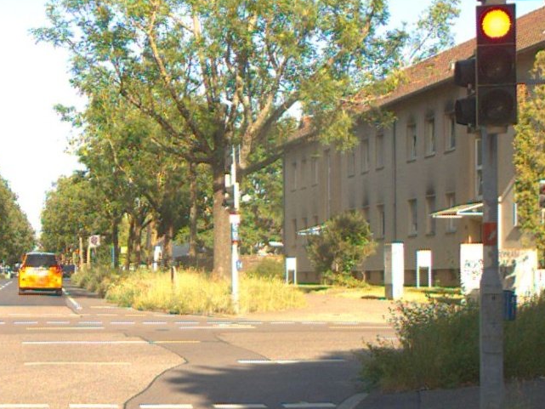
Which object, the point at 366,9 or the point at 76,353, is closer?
the point at 76,353

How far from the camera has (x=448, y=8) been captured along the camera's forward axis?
128 ft

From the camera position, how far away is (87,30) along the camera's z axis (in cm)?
3871

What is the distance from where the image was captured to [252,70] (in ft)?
117

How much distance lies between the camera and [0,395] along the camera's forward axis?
13774 millimetres

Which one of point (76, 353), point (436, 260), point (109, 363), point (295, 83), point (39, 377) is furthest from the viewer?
point (436, 260)

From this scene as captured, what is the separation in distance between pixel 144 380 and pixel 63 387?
1.17m

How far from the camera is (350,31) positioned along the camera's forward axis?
35514 mm

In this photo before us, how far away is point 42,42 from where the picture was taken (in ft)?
126

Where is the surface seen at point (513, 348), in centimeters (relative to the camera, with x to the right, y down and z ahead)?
(243, 141, 1447)

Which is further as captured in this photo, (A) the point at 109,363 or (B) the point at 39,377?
(A) the point at 109,363

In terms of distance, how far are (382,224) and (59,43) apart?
2333cm

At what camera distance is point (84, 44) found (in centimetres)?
3980

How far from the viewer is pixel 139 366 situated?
17.7 metres

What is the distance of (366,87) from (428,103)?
47.6 ft

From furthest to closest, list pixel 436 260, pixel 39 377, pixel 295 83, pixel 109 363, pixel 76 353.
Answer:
1. pixel 436 260
2. pixel 295 83
3. pixel 76 353
4. pixel 109 363
5. pixel 39 377

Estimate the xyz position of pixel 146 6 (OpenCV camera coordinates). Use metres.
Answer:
(-3.31, -4.97, 36.18)

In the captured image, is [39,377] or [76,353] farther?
[76,353]

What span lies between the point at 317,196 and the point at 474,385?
177 ft

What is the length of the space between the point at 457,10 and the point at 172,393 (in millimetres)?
26171

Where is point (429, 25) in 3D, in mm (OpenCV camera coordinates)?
(4213, -4632, 38519)

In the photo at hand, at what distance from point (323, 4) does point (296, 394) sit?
22.0m

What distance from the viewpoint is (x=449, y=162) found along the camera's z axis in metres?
50.7
